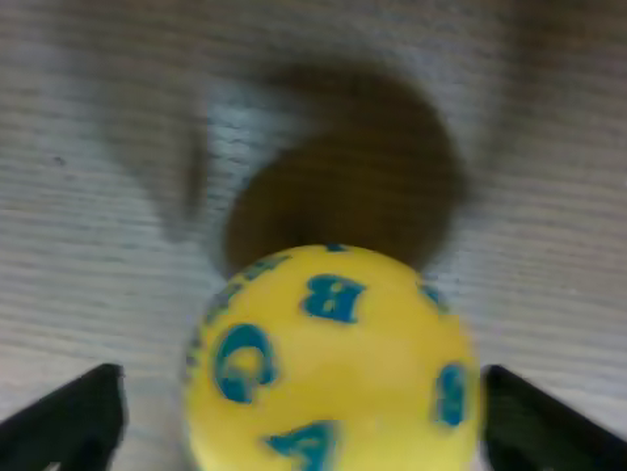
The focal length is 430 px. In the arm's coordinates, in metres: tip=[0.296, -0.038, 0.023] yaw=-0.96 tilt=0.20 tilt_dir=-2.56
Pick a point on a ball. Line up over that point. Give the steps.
Ball: at (329, 354)
Going straight down, the gripper lands at: (292, 275)
Offset right in the image: about 0.007 m
Offset up in the image: about 0.026 m (as if seen from straight overhead; perspective puts the point's pixel below the landing spot)
Image right, in the arm's axes = (cos(yaw), sin(yaw)) = (cos(-0.96), sin(-0.96)) = (0.574, -0.819)
Image up, in the arm's axes = (-sin(yaw), cos(yaw)) = (0.819, 0.574)
Move = offset right * image right + offset up * image up = 0.007 * (0.574, -0.819) + 0.026 * (0.819, 0.574) = (0.025, 0.009) m
New position = tip + move = (0.296, -0.038) + (0.025, 0.009) = (0.321, -0.029) m
Distance to move = sqrt(0.025^2 + 0.009^2) = 0.027 m
Lined up to begin with (within 0.02 m)? 0.027 >= 0.02, so no
